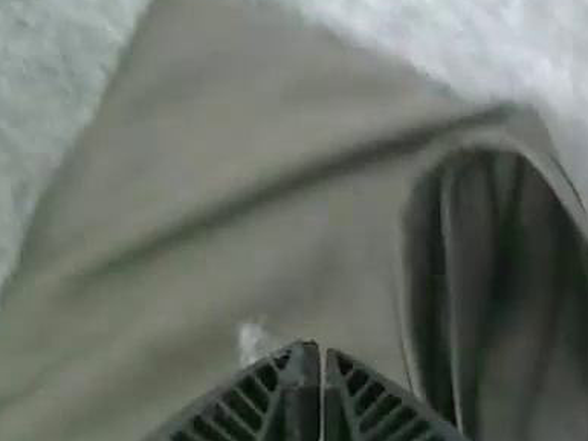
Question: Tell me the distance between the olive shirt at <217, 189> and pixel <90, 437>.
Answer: 7.9 cm

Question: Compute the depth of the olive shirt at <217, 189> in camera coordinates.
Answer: 20.7 cm

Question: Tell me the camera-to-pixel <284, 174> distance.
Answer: 21.4 cm

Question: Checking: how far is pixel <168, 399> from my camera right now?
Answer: 20.3 cm

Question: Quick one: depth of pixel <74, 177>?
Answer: 22.2 cm

